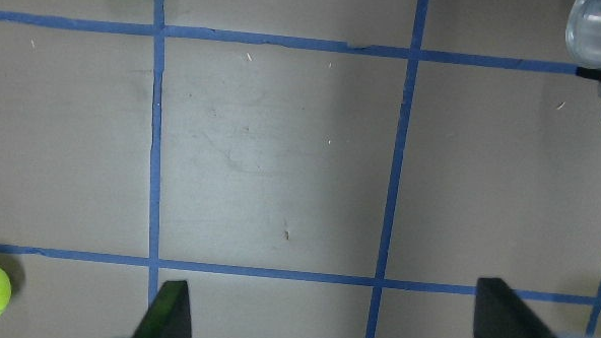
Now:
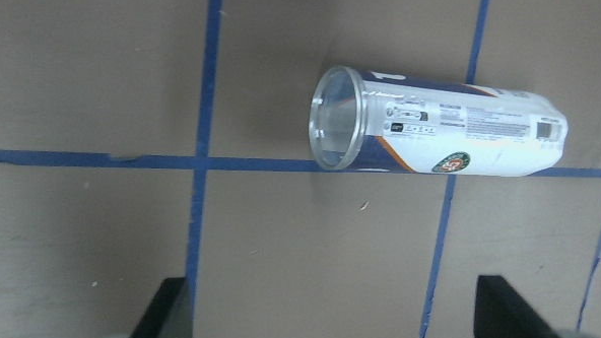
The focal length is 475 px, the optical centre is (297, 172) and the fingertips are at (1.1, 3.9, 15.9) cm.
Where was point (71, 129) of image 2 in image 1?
[323, 22]
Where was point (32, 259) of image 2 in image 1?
[291, 117]
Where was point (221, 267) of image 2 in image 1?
[424, 144]
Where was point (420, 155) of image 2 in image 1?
out of view
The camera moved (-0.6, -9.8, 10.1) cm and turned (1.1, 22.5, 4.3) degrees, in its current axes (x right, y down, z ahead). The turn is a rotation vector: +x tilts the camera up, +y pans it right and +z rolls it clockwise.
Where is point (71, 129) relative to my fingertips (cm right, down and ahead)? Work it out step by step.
Match in image 1: (323, 22)
Lens distortion: small
Without the rotation = (323, 22) rotated by (-1.1, -22.5, -4.3) degrees = (119, 29)
Disparity in y = 29 - 129 = -100 px
Pixels from centre = 29 - 172 = -143 px
Depth = (focal length · move down - pixels from centre · move ahead) / disparity = (475 · (-9.8) - (-143) · 10.1) / (-100) = (-4655 - (-1444.3)) / (-100) = -3210.7 / (-100) = 32.1 cm
Right of the camera = (x - centre x) · depth / focal length = (71 - 297) · 32.1 / 475 = -15.3 cm
Down from the camera = (y - centre y) · depth / focal length = (129 - 172) · 32.1 / 475 = -2.9 cm
Offset = (right, down, depth) - fingertips = (-15.3, -2.9, 32.1) - (1.1, 3.9, 15.9) = (-16.4, -6.8, 16.2) cm
Between the fingers? no
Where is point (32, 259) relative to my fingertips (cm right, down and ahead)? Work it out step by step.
Match in image 1: (291, 117)
Lens distortion: small
Without the rotation = (291, 117) rotated by (-1.1, -22.5, -4.3) degrees = (89, 130)
Disparity in y = 130 - 259 = -129 px
Pixels from centre = 130 - 172 = -42 px
Depth = (focal length · move down - pixels from centre · move ahead) / disparity = (475 · (-9.8) - (-42) · 10.1) / (-129) = (-4655 - (-424.2)) / (-129) = -4230.8 / (-129) = 32.8 cm
Right of the camera = (x - centre x) · depth / focal length = (32 - 297) · 32.8 / 475 = -18.3 cm
Down from the camera = (y - centre y) · depth / focal length = (259 - 172) · 32.8 / 475 = 6.0 cm
Offset = (right, down, depth) - fingertips = (-18.3, 6.0, 32.8) - (1.1, 3.9, 15.9) = (-19.4, 2.1, 16.9) cm
Between the fingers? no
